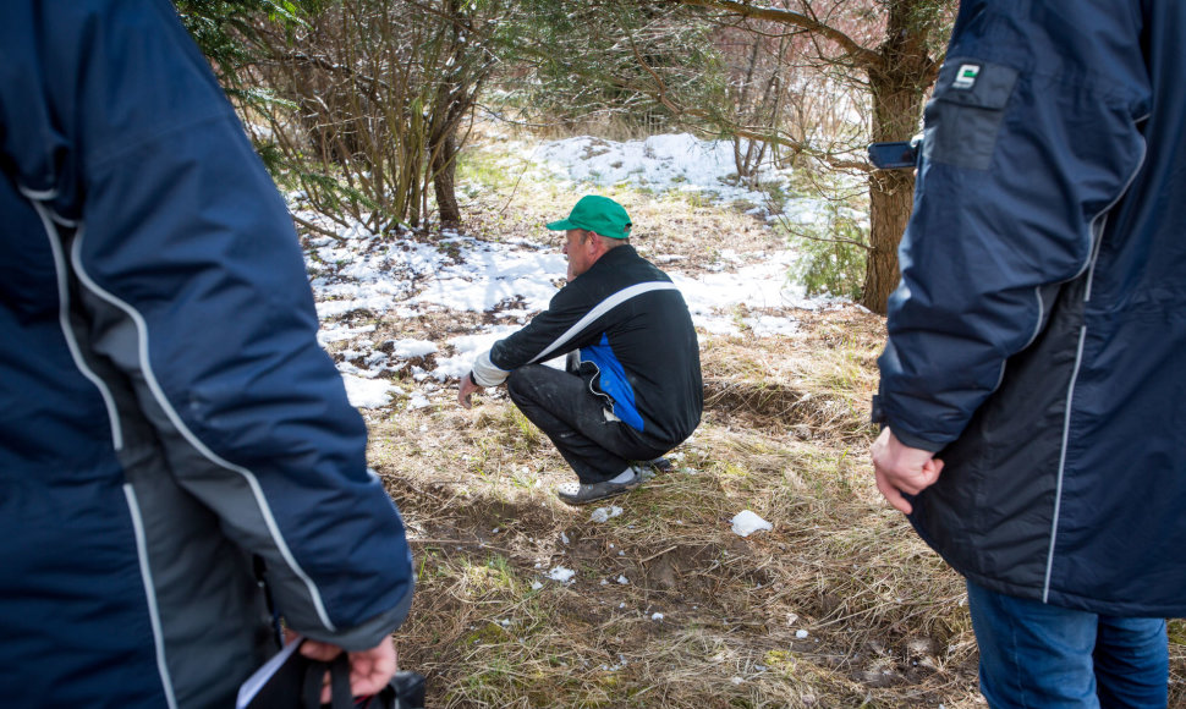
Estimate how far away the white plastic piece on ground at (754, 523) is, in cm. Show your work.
Edge pixels: (733, 532), (769, 522)
True size ≈ 14.1 cm
Size in the image = √((769 − 733)² + (532 − 522)²) = 37 px
Focal length ≈ 780 px
Distance from the camera = focal length × true size / size in the image = 780 × 14.1 / 37 = 297.2 cm
